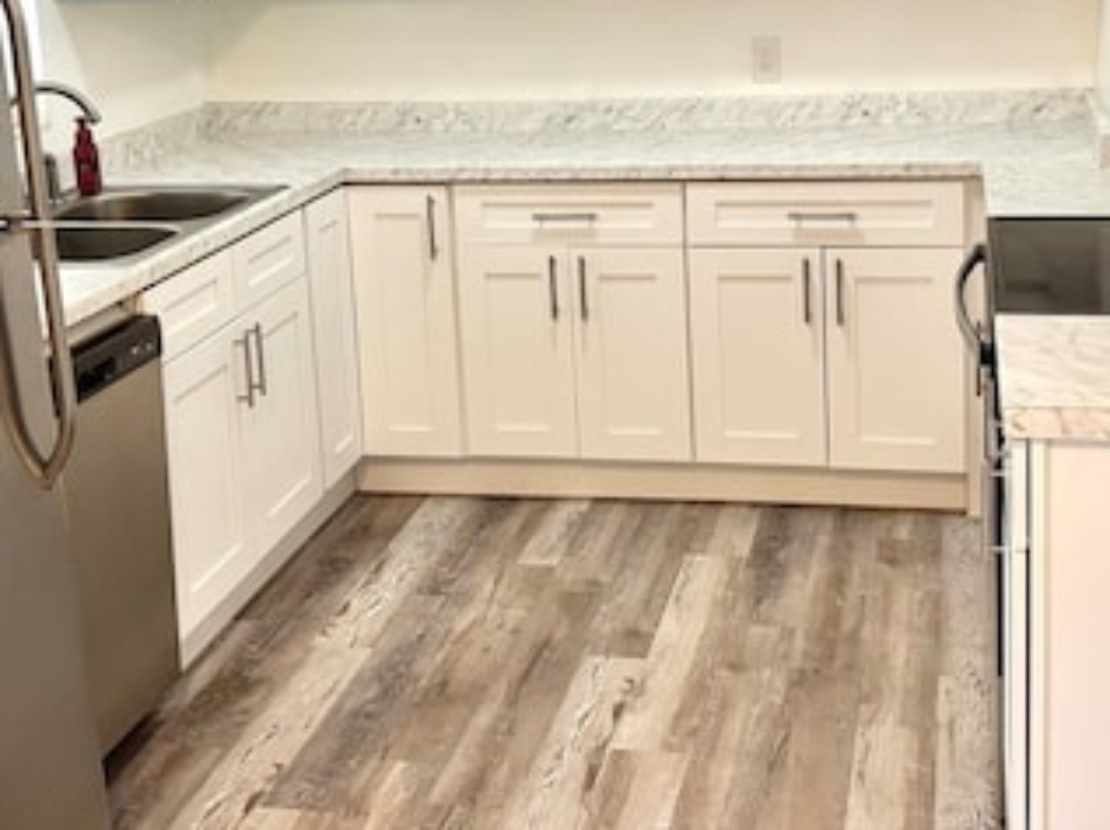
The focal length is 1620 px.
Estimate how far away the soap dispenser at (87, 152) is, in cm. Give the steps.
Endpoints: (82, 116), (90, 197)
Real size ≈ 19.6 cm
Size in the image = √((90 − 82)² + (197 − 116)²) = 81 px
Depth = focal length × real size / size in the image = 1620 × 19.6 / 81 = 392.0 cm
